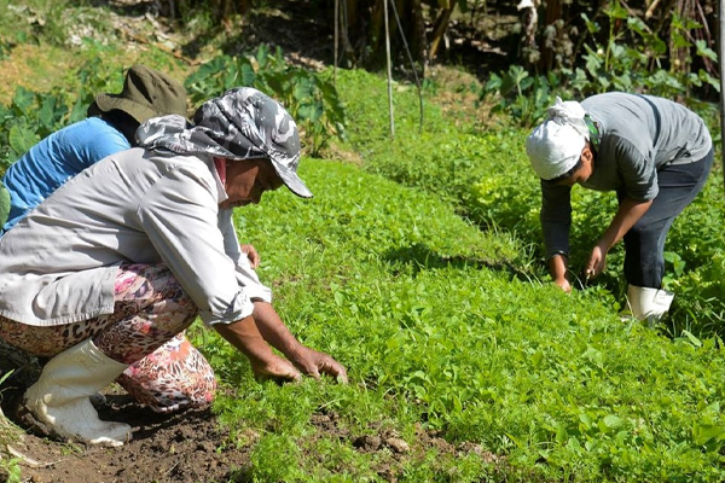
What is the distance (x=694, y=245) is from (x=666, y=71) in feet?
16.1

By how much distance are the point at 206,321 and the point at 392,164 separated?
5.24 metres

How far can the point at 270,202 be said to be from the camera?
6371 mm

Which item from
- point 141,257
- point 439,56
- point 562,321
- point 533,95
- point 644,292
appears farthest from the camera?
point 439,56

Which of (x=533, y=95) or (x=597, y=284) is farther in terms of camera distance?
(x=533, y=95)

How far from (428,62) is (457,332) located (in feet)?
28.0

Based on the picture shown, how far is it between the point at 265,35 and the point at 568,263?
854cm

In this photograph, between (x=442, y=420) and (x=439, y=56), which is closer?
(x=442, y=420)

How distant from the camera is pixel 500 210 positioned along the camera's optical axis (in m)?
6.63

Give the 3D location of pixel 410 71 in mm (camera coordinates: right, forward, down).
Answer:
(626, 12117, -2227)

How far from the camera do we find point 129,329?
3162 mm

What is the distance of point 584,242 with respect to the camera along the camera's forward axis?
5.86 meters

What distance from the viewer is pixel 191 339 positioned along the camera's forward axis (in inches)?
167

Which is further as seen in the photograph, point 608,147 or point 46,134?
point 46,134

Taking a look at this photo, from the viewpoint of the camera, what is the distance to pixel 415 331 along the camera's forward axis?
13.1 feet

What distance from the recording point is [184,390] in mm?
3533

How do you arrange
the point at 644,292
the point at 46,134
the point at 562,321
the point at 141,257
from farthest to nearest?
the point at 46,134, the point at 644,292, the point at 562,321, the point at 141,257

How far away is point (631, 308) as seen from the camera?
516 cm

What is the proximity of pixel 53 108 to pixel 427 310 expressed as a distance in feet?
13.5

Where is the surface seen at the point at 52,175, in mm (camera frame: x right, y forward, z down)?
(-1313, 3912, -279)

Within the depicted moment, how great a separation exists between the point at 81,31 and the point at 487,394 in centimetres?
1015

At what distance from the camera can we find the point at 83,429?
339cm

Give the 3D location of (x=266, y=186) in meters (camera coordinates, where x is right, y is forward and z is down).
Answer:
(-0.33, 3.14, -0.19)
